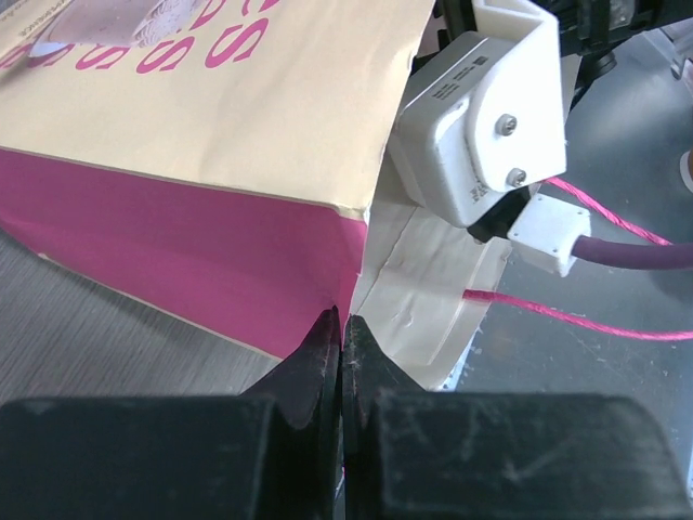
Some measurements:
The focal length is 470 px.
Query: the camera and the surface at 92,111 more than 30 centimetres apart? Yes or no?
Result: no
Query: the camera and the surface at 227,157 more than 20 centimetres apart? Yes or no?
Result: no
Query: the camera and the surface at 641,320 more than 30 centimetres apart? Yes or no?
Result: yes
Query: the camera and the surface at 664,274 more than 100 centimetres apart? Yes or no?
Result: no
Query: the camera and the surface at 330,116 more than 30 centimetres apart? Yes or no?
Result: no
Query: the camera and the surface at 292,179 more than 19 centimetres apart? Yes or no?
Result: no
